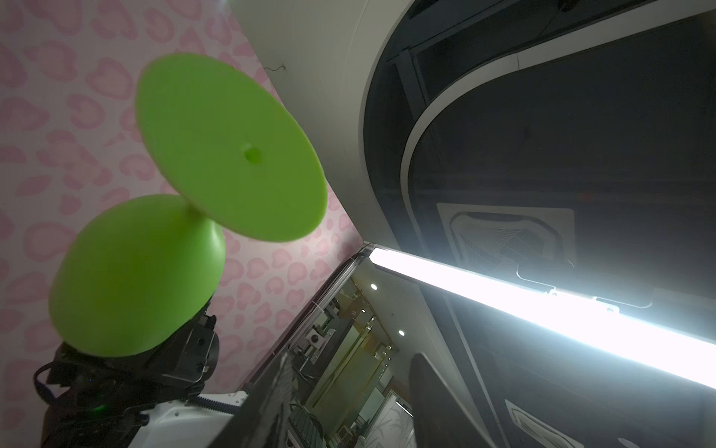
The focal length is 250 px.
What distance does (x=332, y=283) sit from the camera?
868 mm

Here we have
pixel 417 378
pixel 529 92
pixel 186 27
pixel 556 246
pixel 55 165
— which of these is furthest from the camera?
pixel 556 246

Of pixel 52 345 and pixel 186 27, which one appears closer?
pixel 52 345

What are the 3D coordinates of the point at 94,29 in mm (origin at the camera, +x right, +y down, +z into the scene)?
(-484, -348, 476)

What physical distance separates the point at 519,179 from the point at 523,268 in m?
1.702

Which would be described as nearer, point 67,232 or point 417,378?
point 417,378

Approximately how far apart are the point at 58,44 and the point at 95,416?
59.3 cm

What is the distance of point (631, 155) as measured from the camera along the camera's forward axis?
4.960 feet

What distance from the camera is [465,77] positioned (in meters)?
1.420

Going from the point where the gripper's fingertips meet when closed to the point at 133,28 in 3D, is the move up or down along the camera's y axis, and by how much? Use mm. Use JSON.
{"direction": "up", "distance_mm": 426}

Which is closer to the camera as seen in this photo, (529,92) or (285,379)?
(285,379)

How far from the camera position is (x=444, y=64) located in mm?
2148

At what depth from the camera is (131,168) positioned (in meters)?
0.535

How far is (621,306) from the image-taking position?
1.323ft

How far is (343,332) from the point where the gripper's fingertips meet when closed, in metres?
0.644

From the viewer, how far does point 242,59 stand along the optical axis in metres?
0.647

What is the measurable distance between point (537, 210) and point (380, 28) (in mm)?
1552

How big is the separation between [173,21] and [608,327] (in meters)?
1.012

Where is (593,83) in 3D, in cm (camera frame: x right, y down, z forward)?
(144.3, -77.1, 146.5)

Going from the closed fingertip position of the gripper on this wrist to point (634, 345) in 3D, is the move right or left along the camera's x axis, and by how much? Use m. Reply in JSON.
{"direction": "right", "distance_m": 0.453}

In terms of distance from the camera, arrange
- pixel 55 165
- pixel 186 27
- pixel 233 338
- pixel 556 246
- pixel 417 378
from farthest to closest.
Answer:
pixel 556 246 → pixel 233 338 → pixel 186 27 → pixel 55 165 → pixel 417 378

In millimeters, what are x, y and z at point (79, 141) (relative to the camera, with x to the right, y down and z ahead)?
(-519, -150, 481)

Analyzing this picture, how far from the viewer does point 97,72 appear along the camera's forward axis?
486 millimetres

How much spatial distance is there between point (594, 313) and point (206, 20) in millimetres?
975

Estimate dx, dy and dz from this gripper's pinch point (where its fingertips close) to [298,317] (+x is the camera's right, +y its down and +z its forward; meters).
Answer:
(-0.163, 0.234, 0.724)

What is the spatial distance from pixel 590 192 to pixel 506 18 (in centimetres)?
121.9

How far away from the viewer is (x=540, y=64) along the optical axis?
1.180 m
